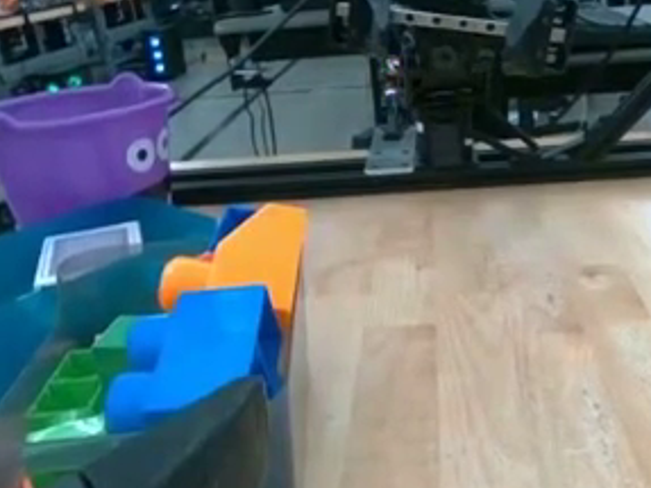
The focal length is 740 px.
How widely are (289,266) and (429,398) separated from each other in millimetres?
128

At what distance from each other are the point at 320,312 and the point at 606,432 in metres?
0.223

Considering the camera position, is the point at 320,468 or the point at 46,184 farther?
the point at 46,184

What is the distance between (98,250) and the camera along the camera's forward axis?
0.523m

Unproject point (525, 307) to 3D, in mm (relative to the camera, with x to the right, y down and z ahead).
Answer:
(136, 43, 487)

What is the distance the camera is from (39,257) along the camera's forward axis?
556mm

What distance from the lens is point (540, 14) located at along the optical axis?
0.509m

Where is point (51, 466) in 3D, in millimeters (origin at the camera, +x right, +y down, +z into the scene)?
(-100, 82, 279)

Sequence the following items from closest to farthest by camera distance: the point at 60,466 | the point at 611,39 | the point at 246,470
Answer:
the point at 246,470 → the point at 60,466 → the point at 611,39

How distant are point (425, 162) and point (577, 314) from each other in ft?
1.067

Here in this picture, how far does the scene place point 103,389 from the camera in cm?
37.0

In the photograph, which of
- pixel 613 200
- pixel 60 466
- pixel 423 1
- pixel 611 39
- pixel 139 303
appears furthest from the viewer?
pixel 611 39

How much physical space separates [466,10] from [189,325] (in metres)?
0.359

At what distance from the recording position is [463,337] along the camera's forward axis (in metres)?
0.462

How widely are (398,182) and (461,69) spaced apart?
0.420 ft

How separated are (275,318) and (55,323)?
0.188 meters

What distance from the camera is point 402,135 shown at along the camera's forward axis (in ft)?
2.771

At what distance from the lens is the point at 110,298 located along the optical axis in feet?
1.482

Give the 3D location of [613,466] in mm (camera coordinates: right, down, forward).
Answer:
(136, 105, 331)

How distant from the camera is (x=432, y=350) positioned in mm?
452

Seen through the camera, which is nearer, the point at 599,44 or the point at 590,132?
the point at 590,132

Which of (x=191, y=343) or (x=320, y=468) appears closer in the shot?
(x=191, y=343)

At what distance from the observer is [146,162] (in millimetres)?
608
